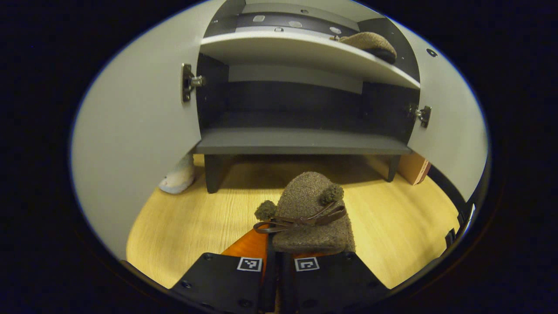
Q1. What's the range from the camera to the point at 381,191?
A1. 28.3 cm.

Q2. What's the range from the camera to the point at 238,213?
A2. 23.8 cm.

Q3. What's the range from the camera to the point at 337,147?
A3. 21.1 cm.

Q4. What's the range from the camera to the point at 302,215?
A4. 11.7 cm.

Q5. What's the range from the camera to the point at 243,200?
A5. 26.6 cm.

